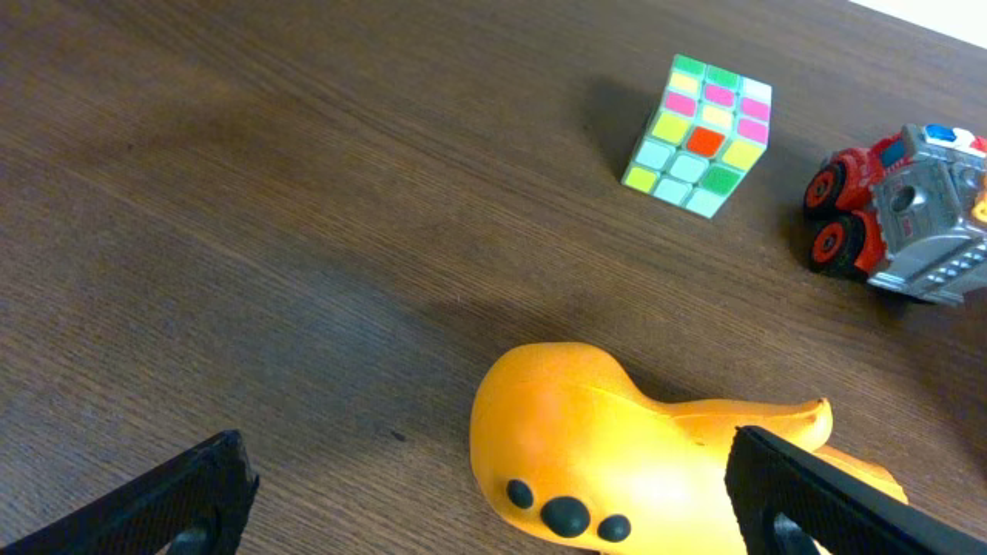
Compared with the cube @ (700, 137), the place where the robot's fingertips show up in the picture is lower.
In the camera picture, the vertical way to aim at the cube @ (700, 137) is up.
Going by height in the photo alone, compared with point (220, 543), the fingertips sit higher.
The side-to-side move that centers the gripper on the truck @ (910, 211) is 19.3 cm to the right.
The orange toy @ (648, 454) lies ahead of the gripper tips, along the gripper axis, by 3.9 cm.
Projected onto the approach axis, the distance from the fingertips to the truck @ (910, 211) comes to 15.0 cm.
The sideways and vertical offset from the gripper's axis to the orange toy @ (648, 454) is 4.5 cm to the right and 3.9 cm down.
